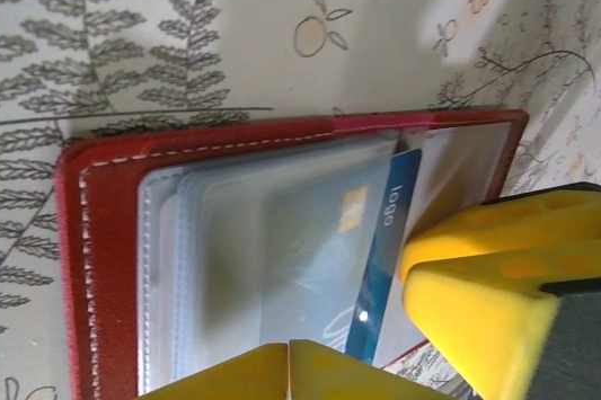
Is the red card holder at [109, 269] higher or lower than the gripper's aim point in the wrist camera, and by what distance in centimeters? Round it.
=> 3 up
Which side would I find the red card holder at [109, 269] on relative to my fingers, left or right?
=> left
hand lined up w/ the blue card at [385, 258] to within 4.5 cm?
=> yes
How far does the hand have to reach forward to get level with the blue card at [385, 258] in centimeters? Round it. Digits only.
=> 4
